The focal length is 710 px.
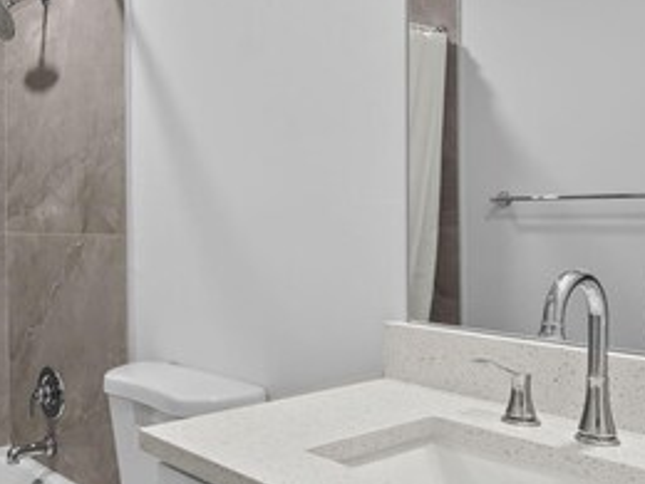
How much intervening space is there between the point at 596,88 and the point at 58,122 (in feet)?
5.16

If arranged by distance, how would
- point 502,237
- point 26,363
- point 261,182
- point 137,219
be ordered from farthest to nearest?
point 26,363 → point 137,219 → point 261,182 → point 502,237

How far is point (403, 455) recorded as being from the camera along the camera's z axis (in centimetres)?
108

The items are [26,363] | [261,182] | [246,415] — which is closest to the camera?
[246,415]

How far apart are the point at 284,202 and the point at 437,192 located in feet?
1.15

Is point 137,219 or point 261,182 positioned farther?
point 137,219

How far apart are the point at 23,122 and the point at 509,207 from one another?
1696 mm

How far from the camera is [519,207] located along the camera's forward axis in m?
1.27

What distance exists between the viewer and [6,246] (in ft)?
7.81

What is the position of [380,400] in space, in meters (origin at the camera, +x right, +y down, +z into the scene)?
(0.08, 0.25, 1.20)

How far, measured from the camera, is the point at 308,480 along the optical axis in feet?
2.70

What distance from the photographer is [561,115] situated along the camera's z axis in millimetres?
1213

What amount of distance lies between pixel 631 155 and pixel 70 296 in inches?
62.0

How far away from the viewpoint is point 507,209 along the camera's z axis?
1.28m

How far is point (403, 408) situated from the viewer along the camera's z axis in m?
1.16

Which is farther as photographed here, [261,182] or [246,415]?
[261,182]

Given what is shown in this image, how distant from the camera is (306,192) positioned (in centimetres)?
151

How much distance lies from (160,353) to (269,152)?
666mm

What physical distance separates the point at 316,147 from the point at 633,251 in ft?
1.97

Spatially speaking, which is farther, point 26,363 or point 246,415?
point 26,363

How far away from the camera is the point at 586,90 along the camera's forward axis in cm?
119

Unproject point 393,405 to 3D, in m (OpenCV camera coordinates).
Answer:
(0.10, 0.25, 1.18)

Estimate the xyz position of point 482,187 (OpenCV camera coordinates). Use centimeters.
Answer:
(25, -10, 131)
